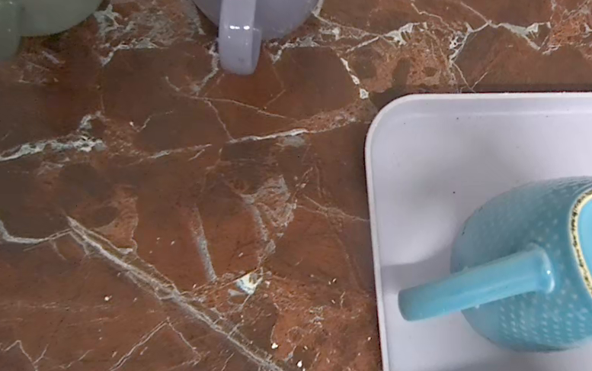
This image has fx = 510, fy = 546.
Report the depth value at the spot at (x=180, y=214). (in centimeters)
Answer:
28.9 centimeters
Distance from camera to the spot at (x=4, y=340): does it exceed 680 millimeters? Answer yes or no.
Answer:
no
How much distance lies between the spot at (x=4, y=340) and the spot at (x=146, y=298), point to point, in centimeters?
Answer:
6.1 centimeters
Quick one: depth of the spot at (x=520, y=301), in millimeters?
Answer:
210 millimeters
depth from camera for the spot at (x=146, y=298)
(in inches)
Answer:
11.0 inches
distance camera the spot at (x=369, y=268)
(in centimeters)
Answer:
28.3 centimeters
